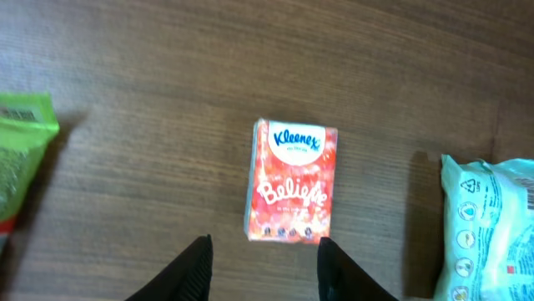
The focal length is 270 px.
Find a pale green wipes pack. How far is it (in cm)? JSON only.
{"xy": [488, 267], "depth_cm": 18.5}
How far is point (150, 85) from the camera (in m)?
0.179
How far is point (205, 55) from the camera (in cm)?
18.7
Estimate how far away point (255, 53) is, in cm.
19.3
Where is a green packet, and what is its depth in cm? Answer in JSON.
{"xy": [28, 121], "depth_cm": 15.3}
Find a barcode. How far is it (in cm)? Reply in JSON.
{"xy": [527, 182], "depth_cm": 19.6}
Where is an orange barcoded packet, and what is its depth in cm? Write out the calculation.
Position in the image: (288, 212)
Endpoints: (285, 241), (296, 124)
Apparent span = √((296 - 285)² + (241 - 124)²) = 118 px
Actual span ≈ 6.9 cm
Distance from the camera = focal length · actual span / apparent span = 270 · 6.9 / 118 = 15.8 cm
